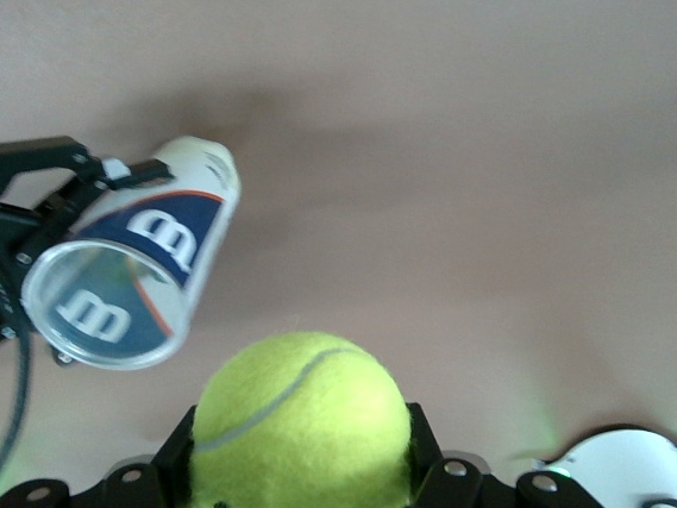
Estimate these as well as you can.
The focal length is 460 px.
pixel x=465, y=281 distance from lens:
47.7 centimetres.
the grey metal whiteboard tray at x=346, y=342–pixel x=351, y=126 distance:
No grey metal whiteboard tray in this image.
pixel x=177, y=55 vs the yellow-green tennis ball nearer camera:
The yellow-green tennis ball.
